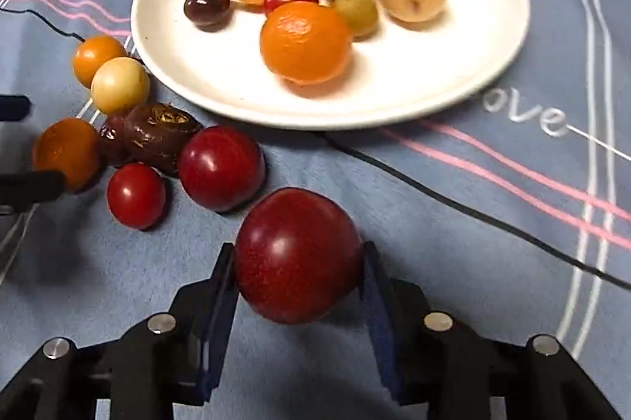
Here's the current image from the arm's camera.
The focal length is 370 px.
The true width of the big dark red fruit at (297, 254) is 3.9 cm.
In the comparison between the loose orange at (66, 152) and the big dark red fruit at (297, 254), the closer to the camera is the big dark red fruit.
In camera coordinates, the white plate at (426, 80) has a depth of 18.5 cm.
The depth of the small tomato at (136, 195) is 16.1 cm.
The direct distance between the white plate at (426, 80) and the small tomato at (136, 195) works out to 15.7 cm.
